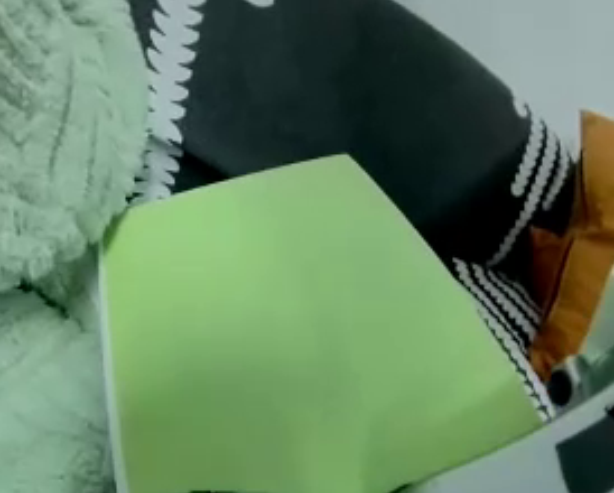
- Q: distance between the book at x=278, y=348 and the surface at x=283, y=231? [m] A rough figure will do.
- Straight line: 0.06 meters.
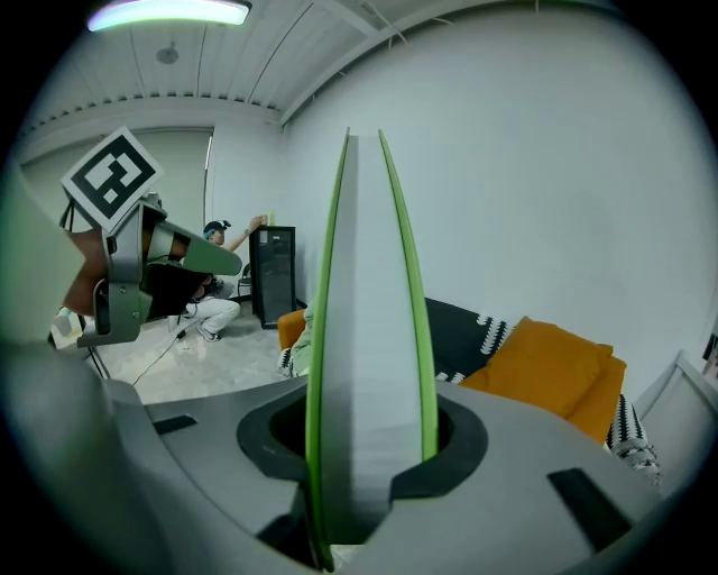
- Q: distance between the green book at x=369, y=316 and the surface at x=307, y=188? [m] A rough figure will do.
- Straight line: 2.12 meters.
